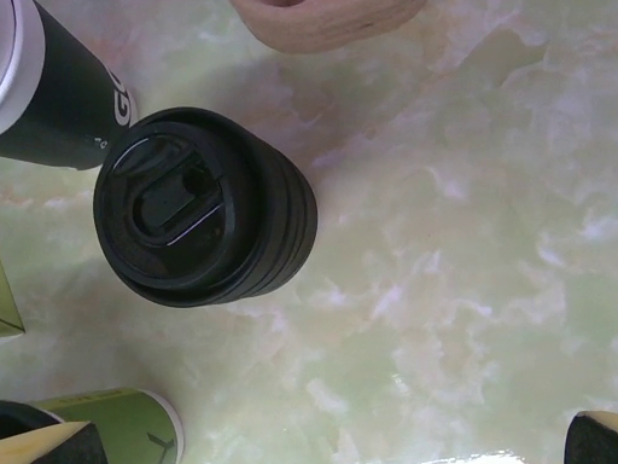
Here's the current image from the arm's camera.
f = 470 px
the depth at the spot at 447,419? Roughly is fine. Write numbers in words. Twenty-five centimetres
So how far away from us is the spot at 225,103 in this picture? Roughly is fine. Write numbers in words. Twenty-nine centimetres
What's the camera depth reading for the spot at 54,389? Roughly is fine. Write numbers in words. Thirty centimetres
How far off is the spot at 225,103 from the spot at 427,386? Roughly is fine. Write numbers in words. Twenty centimetres
Guess how far the spot at 465,85 is from the lens. Roughly is fine. Write numbers in words. Twenty-six centimetres
From the camera's point of view, is the spot at 525,150 more than 50 centimetres away? Answer yes or no. No
What distance separates the spot at 251,335 from the camera? Roughly is fine. Write numbers in words. Twenty-seven centimetres
Are the camera and the spot at 427,386 separated by more than 50 centimetres? Answer yes or no. No
